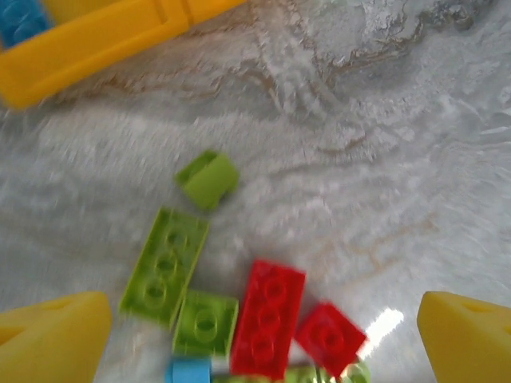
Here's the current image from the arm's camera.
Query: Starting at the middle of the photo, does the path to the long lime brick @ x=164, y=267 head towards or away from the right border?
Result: away from
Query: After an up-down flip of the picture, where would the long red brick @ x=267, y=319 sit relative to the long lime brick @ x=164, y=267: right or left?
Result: right
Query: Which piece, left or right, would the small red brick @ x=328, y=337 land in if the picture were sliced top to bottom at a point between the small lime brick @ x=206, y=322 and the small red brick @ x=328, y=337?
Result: right
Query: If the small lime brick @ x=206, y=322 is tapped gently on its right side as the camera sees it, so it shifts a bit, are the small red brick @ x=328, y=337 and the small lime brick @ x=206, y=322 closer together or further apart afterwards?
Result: further apart
